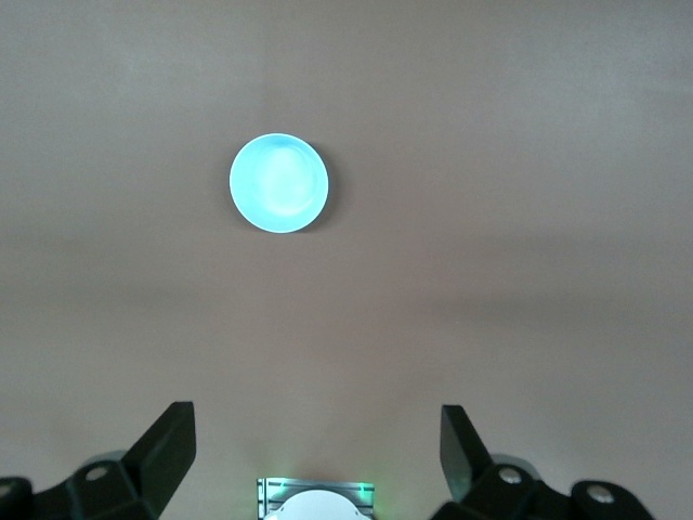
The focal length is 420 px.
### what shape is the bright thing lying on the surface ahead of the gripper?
round, like a circle

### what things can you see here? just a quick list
a light blue bowl, a plain greyish-brown surface, black gripper fingers

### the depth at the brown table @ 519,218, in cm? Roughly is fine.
56

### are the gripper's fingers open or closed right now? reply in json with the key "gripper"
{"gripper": "open"}

